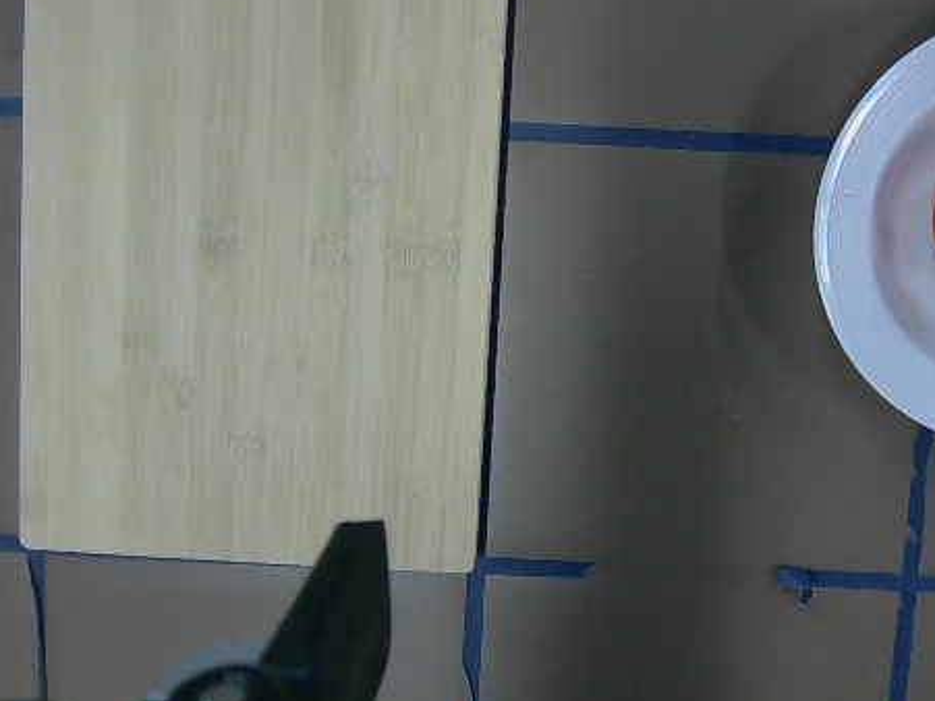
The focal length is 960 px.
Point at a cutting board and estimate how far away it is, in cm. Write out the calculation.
Location: (262, 113)
Opposite edges: (23, 229), (493, 252)
Size in the image = √((493 − 23)² + (252 − 229)²) = 471 px
Real size ≈ 24.4 cm
Distance from the camera = focal length × real size / size in the image = 960 × 24.4 / 471 = 49.7 cm
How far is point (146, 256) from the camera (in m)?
0.496
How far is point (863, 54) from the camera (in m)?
0.507
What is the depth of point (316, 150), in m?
0.492
